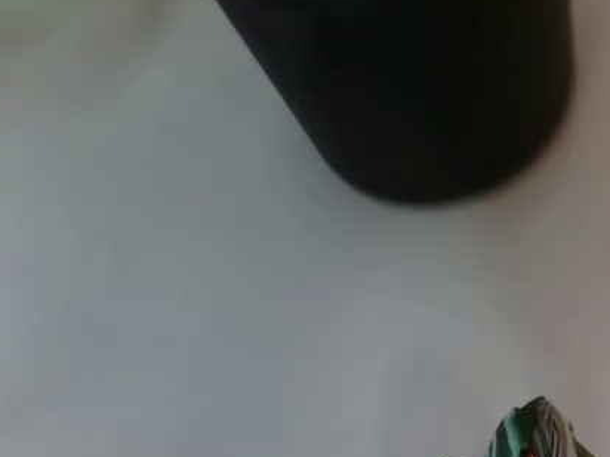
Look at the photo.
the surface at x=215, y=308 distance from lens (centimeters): 26.4
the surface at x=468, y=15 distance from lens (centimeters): 17.8
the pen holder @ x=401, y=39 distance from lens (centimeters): 17.8
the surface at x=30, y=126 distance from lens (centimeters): 30.6
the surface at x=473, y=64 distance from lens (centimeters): 19.7
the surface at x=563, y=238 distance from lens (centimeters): 23.9
